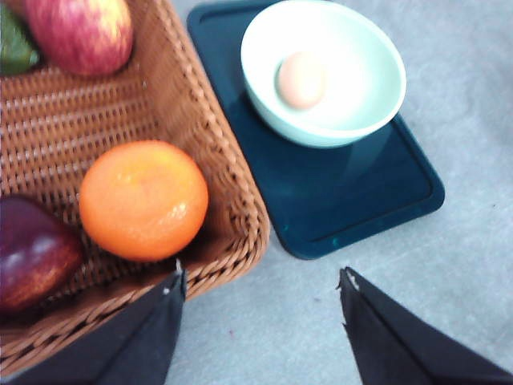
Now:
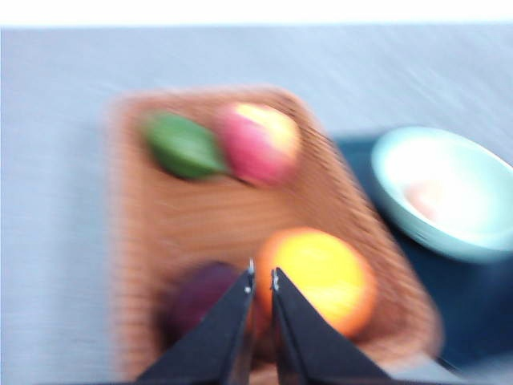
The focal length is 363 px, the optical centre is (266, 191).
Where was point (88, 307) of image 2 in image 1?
out of view
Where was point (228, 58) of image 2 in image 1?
out of view
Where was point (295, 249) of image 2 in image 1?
[119, 171]
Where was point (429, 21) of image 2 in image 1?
out of view
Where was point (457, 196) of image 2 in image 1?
[335, 75]
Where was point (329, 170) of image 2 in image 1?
[174, 55]
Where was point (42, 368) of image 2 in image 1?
out of view
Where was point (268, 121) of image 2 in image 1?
out of view
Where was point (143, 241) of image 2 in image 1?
out of view
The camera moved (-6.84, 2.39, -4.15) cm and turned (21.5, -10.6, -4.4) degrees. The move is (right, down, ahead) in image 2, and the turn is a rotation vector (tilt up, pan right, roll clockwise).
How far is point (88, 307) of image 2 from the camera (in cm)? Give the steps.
Same point in image 1: out of view, so can't triangulate
Depth by eye: about 28.9 cm
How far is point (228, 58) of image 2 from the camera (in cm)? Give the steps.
Same point in image 1: out of view, so can't triangulate
Depth by eye: about 58.3 cm
